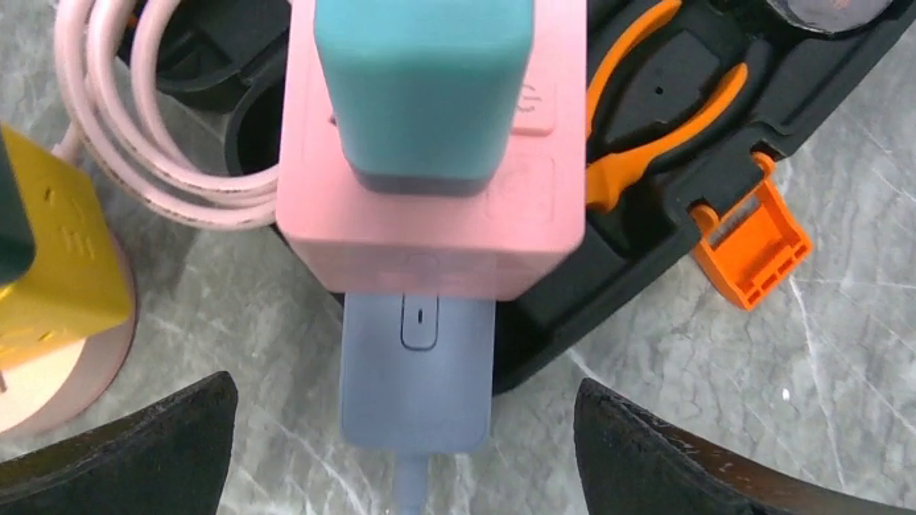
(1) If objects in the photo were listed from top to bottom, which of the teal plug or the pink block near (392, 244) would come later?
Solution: The pink block
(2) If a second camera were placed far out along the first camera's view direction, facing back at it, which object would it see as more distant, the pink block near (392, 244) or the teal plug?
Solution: The teal plug
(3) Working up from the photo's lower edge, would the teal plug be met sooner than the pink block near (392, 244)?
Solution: No
